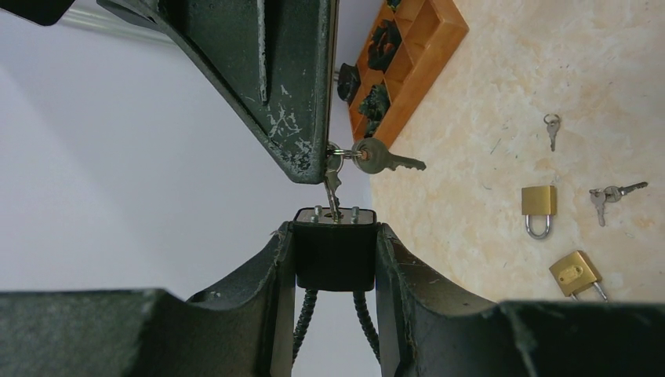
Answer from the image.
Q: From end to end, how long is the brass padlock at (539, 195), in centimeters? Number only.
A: 5.8
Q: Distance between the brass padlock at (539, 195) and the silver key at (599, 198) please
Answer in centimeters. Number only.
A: 5.6
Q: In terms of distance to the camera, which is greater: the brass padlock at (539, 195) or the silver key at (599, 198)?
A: brass padlock
